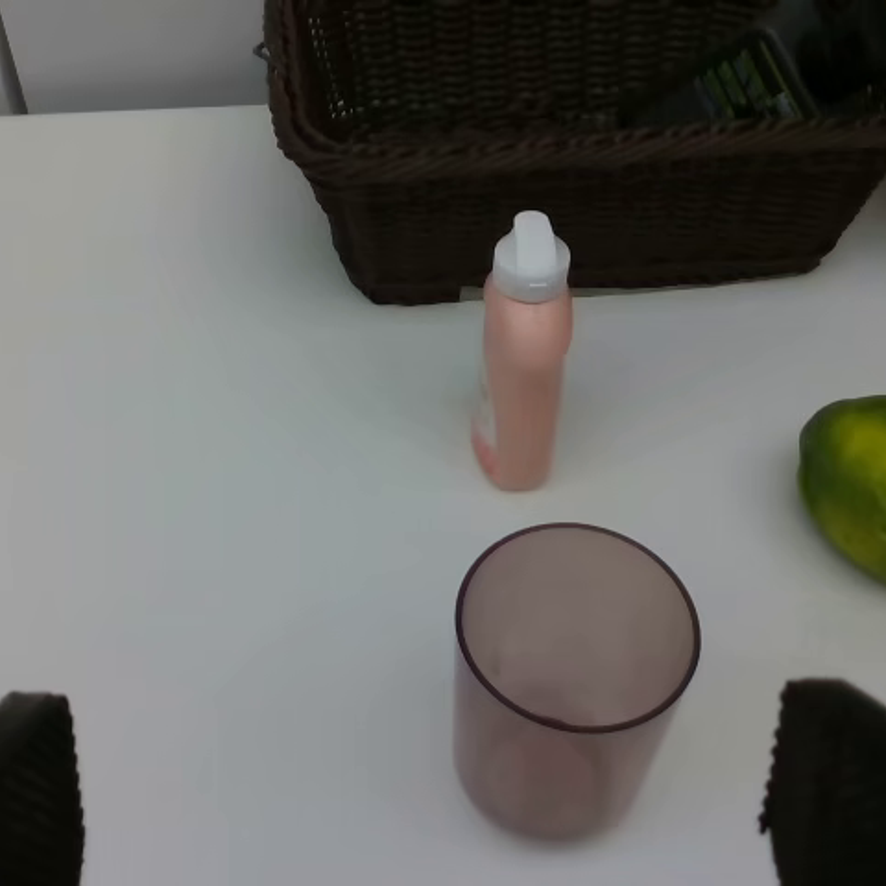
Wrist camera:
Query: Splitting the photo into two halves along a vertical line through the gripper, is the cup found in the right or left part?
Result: right
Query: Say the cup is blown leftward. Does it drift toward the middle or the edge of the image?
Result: the middle
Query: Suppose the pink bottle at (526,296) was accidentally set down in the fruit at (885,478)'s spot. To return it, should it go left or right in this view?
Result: left
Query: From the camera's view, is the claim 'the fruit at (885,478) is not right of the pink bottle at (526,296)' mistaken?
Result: yes
